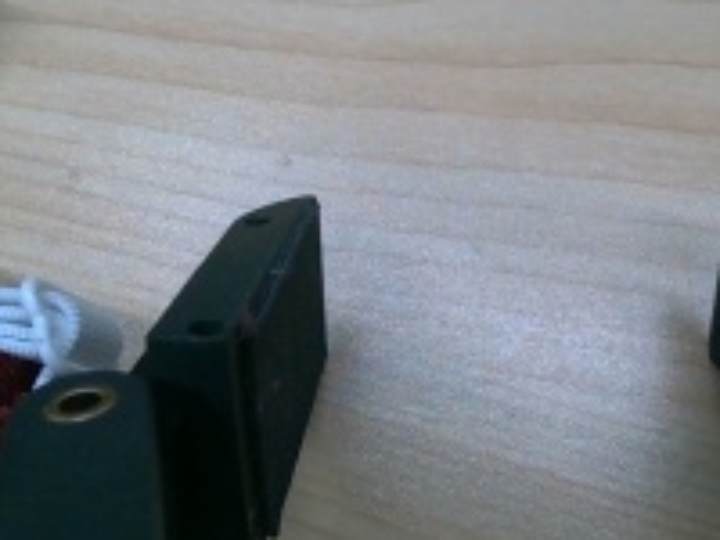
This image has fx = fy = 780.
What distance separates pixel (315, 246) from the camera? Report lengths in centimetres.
9.3cm
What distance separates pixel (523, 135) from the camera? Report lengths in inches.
4.9in
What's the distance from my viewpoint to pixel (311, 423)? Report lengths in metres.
0.108m
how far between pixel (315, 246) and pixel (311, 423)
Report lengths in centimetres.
2.8cm
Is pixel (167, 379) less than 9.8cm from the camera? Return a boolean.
True
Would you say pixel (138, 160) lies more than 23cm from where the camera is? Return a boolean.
False
